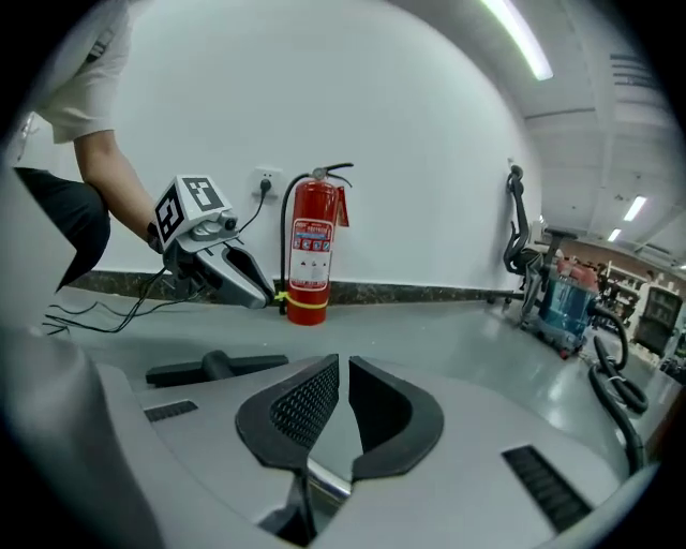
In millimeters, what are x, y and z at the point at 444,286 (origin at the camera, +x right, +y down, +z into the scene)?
(606, 63, 890)

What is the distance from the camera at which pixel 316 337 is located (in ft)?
1.458

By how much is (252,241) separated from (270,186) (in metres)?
0.194

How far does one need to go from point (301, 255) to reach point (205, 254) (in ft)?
0.958

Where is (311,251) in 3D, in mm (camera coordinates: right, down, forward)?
(-90, -68, 436)

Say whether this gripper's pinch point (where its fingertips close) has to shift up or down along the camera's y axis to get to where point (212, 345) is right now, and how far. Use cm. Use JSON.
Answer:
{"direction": "down", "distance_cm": 11.7}

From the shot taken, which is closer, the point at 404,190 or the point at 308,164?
the point at 308,164

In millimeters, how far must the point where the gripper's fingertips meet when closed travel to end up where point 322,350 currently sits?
323

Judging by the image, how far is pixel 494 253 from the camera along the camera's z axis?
1089mm

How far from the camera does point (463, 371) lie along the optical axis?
1.166 ft

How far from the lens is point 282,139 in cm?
43.1

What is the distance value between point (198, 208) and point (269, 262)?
1.313 ft

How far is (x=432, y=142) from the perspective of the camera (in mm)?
618

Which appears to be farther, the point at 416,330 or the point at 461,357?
the point at 416,330

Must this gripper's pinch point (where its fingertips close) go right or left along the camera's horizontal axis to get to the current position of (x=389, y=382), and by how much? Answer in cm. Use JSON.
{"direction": "right", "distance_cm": 2.9}

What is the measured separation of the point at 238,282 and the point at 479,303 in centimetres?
145.0

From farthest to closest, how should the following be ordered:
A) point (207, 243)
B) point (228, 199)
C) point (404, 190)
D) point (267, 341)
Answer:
point (404, 190) → point (228, 199) → point (267, 341) → point (207, 243)

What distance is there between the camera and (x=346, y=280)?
658mm

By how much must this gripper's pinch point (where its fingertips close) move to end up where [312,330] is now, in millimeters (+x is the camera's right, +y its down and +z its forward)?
(-89, 112, 365)

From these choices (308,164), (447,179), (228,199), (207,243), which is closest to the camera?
(207,243)

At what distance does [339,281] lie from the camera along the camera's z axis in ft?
2.103

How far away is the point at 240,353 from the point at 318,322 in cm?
25.1

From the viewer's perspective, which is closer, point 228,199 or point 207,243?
point 207,243

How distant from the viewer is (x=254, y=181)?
0.442 meters

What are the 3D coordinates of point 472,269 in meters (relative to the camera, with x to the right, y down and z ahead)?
(0.924, -0.048, 0.993)

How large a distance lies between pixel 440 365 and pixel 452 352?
10.3 centimetres

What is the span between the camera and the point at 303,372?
78mm
